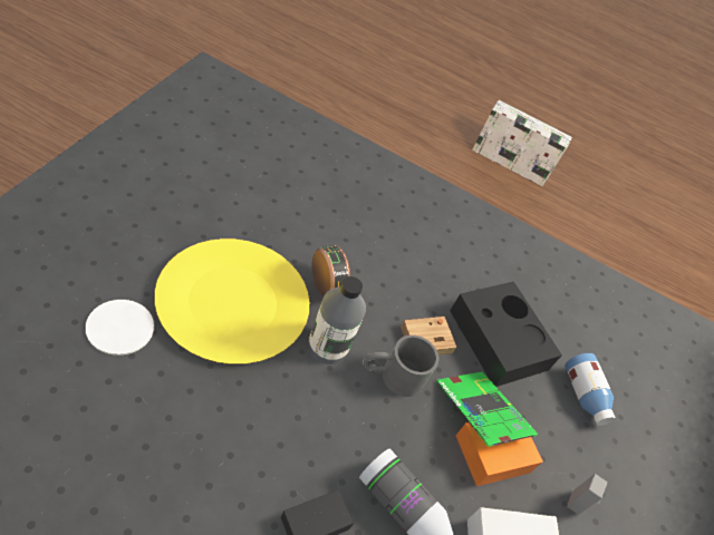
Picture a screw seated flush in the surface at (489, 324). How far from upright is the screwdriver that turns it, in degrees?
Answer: about 0°
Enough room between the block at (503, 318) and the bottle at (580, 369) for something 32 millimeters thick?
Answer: nope
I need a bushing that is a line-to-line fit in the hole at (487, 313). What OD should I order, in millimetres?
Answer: about 20 millimeters
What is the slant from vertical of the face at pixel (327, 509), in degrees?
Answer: about 90°
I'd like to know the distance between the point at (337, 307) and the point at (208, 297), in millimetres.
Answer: about 237 millimeters
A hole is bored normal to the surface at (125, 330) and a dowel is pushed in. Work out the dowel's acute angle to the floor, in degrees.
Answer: about 90°
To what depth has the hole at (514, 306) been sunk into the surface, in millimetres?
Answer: about 31 millimeters
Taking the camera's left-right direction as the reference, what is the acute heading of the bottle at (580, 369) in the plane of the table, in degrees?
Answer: about 79°
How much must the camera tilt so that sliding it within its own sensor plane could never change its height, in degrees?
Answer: about 41°
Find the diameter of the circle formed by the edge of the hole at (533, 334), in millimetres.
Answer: about 42 millimeters
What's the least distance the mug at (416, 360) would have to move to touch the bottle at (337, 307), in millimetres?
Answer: about 29 millimeters
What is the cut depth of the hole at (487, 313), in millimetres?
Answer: about 9 millimeters
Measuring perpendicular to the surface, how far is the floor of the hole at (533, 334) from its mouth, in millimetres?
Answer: about 5 millimeters
